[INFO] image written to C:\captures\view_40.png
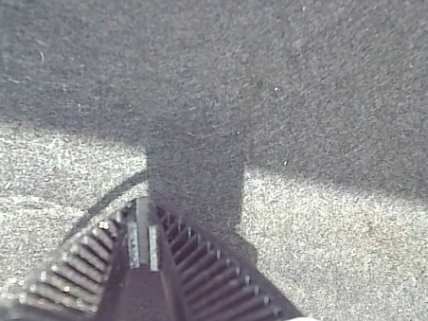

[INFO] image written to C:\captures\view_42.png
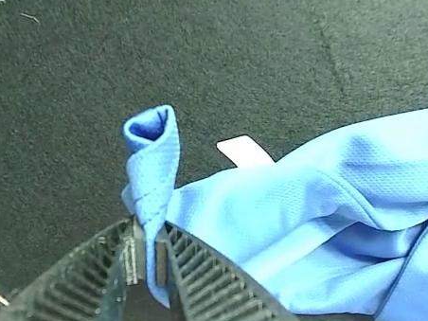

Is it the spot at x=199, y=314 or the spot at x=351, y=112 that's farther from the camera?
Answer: spot at x=351, y=112
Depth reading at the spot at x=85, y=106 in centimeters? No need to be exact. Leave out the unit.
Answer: 22
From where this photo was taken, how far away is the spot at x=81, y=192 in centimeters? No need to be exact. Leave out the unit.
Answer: 23
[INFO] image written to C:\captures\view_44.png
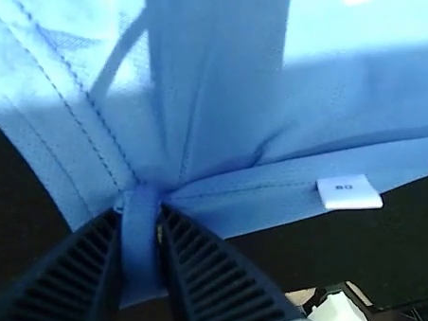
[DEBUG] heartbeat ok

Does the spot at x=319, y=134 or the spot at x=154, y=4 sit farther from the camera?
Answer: spot at x=319, y=134
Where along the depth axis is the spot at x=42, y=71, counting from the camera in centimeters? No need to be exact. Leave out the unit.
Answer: 11
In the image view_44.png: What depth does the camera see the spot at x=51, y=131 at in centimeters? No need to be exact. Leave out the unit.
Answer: 12
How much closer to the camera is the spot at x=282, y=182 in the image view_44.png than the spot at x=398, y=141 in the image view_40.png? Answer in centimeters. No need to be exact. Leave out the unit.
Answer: 2
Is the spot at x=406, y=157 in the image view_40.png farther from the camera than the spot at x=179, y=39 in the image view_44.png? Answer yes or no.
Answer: yes
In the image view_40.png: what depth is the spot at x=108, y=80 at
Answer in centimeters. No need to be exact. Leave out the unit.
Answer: 14
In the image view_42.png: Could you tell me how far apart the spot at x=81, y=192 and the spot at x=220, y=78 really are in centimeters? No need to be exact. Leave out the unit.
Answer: 10
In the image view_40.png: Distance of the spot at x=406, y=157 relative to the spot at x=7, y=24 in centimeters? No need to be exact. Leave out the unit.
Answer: 15
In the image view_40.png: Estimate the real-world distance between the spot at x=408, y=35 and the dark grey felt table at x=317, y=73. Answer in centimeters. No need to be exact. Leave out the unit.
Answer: 3
